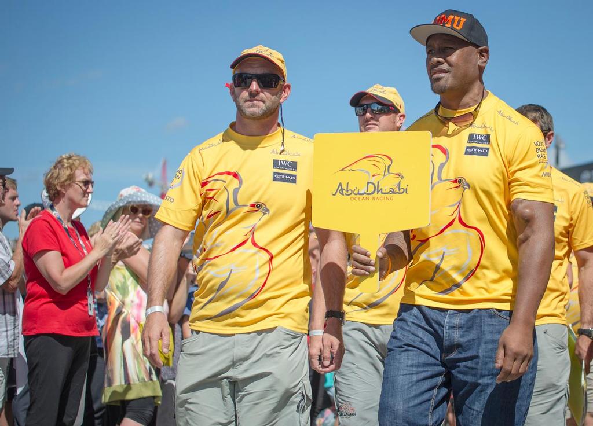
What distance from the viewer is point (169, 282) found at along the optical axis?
4121 millimetres

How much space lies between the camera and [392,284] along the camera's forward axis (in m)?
5.40

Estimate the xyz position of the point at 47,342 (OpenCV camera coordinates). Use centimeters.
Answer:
(-200, 105, 558)

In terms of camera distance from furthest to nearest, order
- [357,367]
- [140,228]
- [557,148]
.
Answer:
1. [557,148]
2. [140,228]
3. [357,367]

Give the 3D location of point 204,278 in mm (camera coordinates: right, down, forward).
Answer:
(-543, 383, 4070)

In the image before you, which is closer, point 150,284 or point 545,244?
point 545,244

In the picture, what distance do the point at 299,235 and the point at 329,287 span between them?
1.17 feet

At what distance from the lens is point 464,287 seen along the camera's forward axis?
3387mm

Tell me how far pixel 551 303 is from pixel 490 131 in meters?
1.77

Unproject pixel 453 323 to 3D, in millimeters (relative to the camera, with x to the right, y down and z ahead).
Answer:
(759, 533, 3346)

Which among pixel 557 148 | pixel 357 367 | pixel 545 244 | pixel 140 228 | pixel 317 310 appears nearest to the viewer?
pixel 545 244

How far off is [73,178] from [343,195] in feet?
11.1

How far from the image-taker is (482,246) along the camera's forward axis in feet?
11.1

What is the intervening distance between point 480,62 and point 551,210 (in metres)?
0.89

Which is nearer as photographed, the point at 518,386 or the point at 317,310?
the point at 518,386

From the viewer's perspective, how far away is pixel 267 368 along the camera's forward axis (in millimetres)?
3881

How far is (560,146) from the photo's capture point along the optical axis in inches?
1131

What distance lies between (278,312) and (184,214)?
823 mm

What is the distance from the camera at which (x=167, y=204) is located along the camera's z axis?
417 cm

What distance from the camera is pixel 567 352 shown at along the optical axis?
189 inches

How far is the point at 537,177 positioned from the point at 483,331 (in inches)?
30.7

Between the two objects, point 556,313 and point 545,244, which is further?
point 556,313

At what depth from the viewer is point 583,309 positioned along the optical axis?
5.39 m
